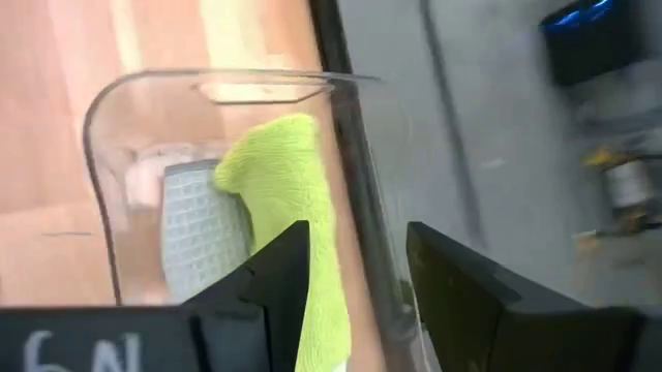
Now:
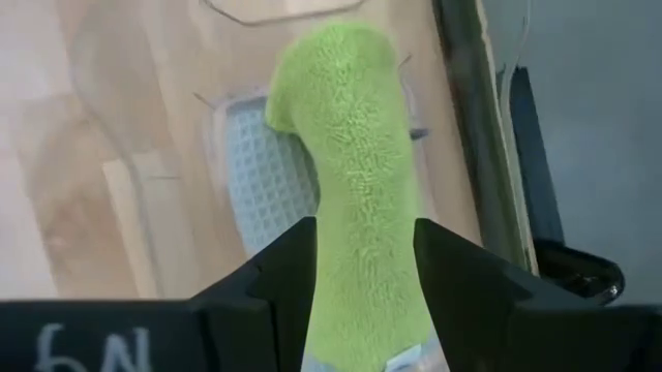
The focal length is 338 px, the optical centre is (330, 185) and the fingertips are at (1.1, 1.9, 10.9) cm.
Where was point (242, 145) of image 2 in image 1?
[184, 202]
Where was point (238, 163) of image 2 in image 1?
[179, 218]
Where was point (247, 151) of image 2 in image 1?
[190, 207]
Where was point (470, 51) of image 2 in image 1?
[358, 147]
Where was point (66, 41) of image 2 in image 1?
out of view
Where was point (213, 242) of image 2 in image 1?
[138, 298]
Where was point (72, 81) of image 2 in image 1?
out of view
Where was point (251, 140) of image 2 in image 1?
[195, 197]
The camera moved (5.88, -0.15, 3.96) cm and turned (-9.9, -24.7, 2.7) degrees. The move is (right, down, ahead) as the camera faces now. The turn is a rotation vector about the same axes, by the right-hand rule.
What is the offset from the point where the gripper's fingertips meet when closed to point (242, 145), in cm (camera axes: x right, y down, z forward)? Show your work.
Match in image 1: (184, 202)
Lens distortion: small
Without the rotation = (184, 202) rotated by (9.9, 24.7, -2.7) degrees = (337, 147)
Disparity in x = 337 - 242 = 95 px
Pixels from centre = 337 - 330 = 7 px
Depth = (focal length · move right - pixels from centre · move ahead) / disparity = (338 · 5.88 - 7 · 3.96) / 95 = (1987.44 - 27.72) / 95 = 1959.72 / 95 = 20.6 cm
Right of the camera = (x - centre x) · depth / focal length = (242 - 330) · 20.6 / 338 = -5.4 cm
Down from the camera = (y - centre y) · depth / focal length = (145 - 185) · 20.6 / 338 = -2.4 cm
From the fingertips = (right, down, depth) - fingertips = (-5.4, -2.4, 20.6) - (1.1, 1.9, 10.9) = (-6.5, -4.3, 9.7) cm
Between the fingers? no
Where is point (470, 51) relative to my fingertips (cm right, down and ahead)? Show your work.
Match in image 1: (358, 147)
Lens distortion: small
Without the rotation = (358, 147) rotated by (9.9, 24.7, -2.7) degrees = (522, 69)
Disparity in x = 522 - 470 = 52 px
Pixels from centre = 522 - 330 = 192 px
Depth = (focal length · move right - pixels from centre · move ahead) / disparity = (338 · 5.88 - 192 · 3.96) / 52 = (1987.44 - 760.32) / 52 = 1227.12 / 52 = 23.6 cm
Right of the camera = (x - centre x) · depth / focal length = (470 - 330) · 23.6 / 338 = 9.8 cm
Down from the camera = (y - centre y) · depth / focal length = (51 - 185) · 23.6 / 338 = -9.4 cm
From the fingertips = (right, down, depth) - fingertips = (9.8, -9.4, 23.6) - (1.1, 1.9, 10.9) = (8.7, -11.3, 12.7) cm
Between the fingers? no
